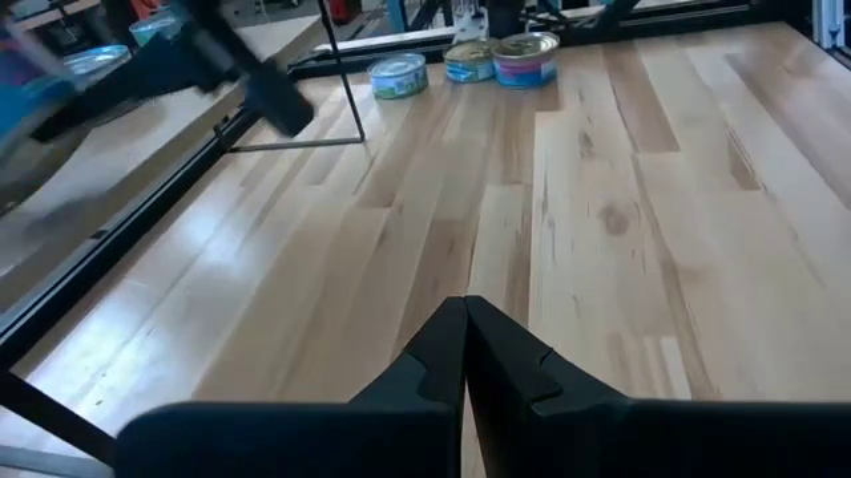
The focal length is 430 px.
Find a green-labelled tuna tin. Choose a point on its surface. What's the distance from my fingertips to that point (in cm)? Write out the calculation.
Where the fingertips would meet: pixel (468, 318), depth ≈ 11.0 cm
Green-labelled tuna tin: pixel (396, 72), depth ≈ 59.4 cm
Forward = object depth − fingertip depth = 59.4 − 11.0 = 48.4 cm
Right of the fingertips ≈ -5.4 cm
Down from the fingertips ≈ -25.5 cm
Total distance = √(forward² + right² + down²) = √(48.4² + (-5.4)² + (-25.5)²) = 55.0 cm
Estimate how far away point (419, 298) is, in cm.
32.1
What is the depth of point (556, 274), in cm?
31.2
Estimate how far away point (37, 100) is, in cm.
18.1
